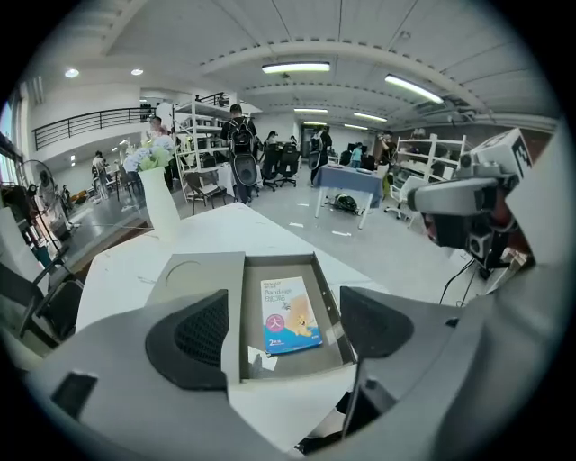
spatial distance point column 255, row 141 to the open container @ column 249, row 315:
2.08 m
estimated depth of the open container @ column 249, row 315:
0.21 m
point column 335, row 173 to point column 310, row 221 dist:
0.74 m
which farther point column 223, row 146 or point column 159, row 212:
Point column 223, row 146
